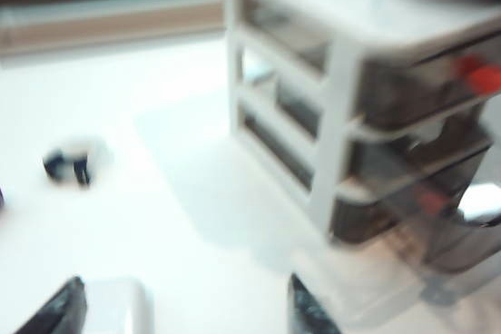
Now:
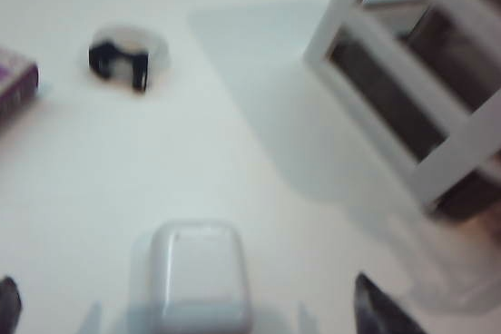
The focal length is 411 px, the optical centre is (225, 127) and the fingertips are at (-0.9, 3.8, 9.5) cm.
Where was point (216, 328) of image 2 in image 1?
out of view
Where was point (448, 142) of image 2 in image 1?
[315, 174]
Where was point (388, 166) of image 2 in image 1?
[296, 207]
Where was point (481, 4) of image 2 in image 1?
[295, 65]
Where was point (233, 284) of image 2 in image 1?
[127, 327]
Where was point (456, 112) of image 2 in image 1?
[310, 147]
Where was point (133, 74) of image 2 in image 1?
[77, 173]
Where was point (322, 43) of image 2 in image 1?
[233, 117]
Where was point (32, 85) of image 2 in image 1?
out of view
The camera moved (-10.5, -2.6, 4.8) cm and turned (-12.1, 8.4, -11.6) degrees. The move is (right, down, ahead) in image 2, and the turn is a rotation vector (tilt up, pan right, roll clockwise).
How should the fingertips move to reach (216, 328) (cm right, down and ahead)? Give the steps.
In image 1: out of view, so can't triangulate
Depth: about 16.4 cm
Right of the camera = (x - centre x) * depth / focal length = (216 - 225) * 16.4 / 411 = -0.4 cm
Down from the camera = (y - centre y) * depth / focal length = (328 - 127) * 16.4 / 411 = 8.0 cm
From the fingertips = (right, down, depth) - fingertips = (-0.4, 8.0, 16.4) - (-0.9, 3.8, 9.5) = (0.5, 4.2, 6.9) cm
Would the fingertips close on that exact spot? no
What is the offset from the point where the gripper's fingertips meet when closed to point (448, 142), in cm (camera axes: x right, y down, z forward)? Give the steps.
In image 1: (315, 174)
Lens distortion: small
With the camera's turn undone = (315, 174) rotated by (12.1, -8.4, 11.6) degrees = (251, 98)
Parallax in x = 251 - 448 = -197 px
Pixels from centre = 251 - 225 = 26 px
Depth = (focal length * move right - pixels from centre * move ahead) / parallax = (411 * (-10.5) - 26 * 4.8) / (-197) = (-4315.5 - 124.8) / (-197) = -4440.3 / (-197) = 22.5 cm
Right of the camera = (x - centre x) * depth / focal length = (448 - 225) * 22.5 / 411 = 12.2 cm
Down from the camera = (y - centre y) * depth / focal length = (142 - 127) * 22.5 / 411 = 0.8 cm
From the fingertips = (right, down, depth) - fingertips = (12.2, 0.8, 22.5) - (-0.9, 3.8, 9.5) = (13.1, -3.0, 13.0) cm
Would the fingertips close on that exact spot? no
